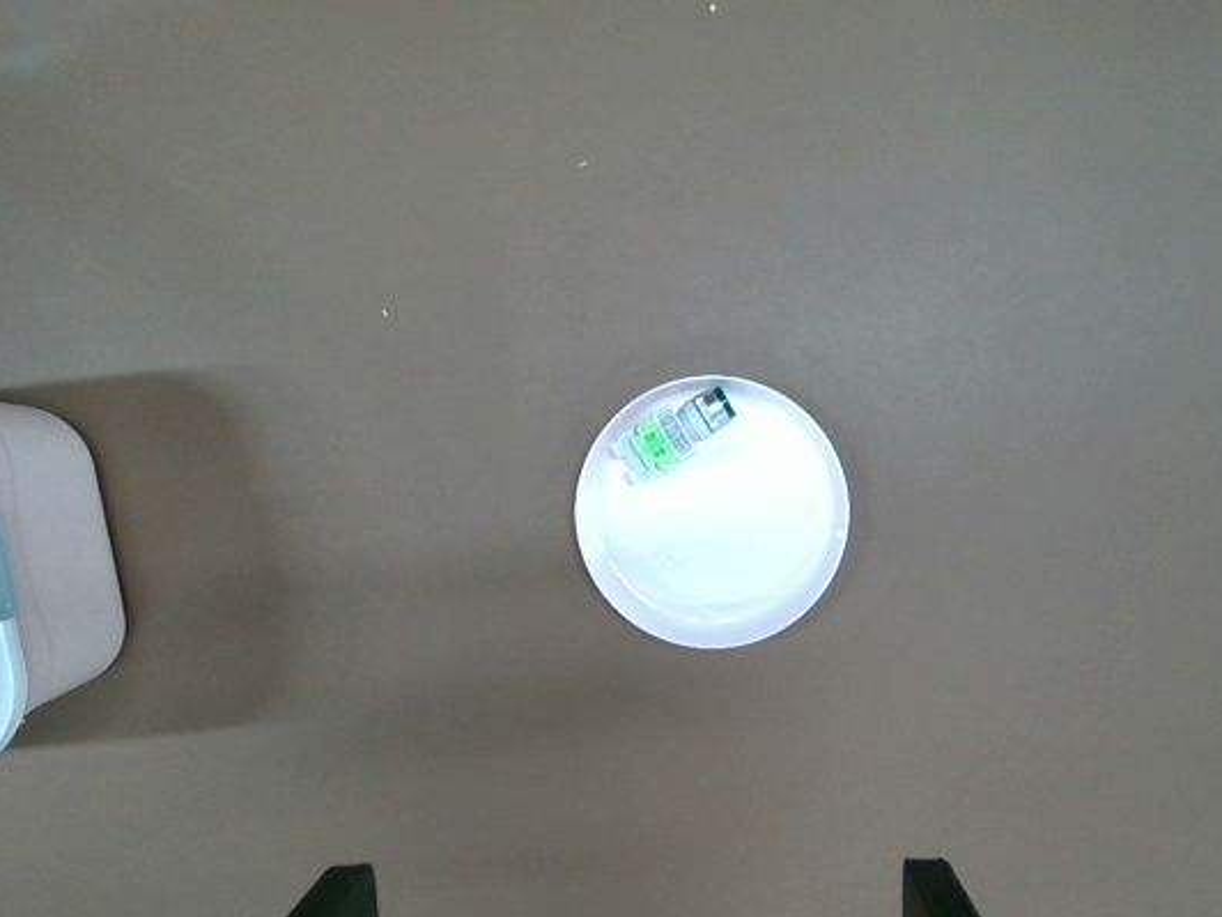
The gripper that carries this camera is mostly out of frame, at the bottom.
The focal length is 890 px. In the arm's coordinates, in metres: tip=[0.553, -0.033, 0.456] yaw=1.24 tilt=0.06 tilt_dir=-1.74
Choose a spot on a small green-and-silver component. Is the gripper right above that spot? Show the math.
Small green-and-silver component: at (664, 437)
Where the gripper would land: (713, 558)
Error right in the image: about -0.030 m
Error up in the image: about 0.083 m
Image right, in the arm's axes = (cos(yaw), sin(yaw)) = (cos(1.24), sin(1.24)) = (0.325, 0.946)
Image up, in the arm's axes = (-sin(yaw), cos(yaw)) = (-0.946, 0.325)
Move = error right * image right + error up * image up = -0.030 * (0.325, 0.946) + 0.083 * (-0.946, 0.325) = (-0.088, -0.001) m
New position = tip + move = (0.553, -0.033) + (-0.088, -0.001) = (0.465, -0.034) m
Distance to move = sqrt((-0.088)^2 + (-0.001)^2) = 0.088 m
Lined up (within 0.02 m)? 0.088 >= 0.02, so no
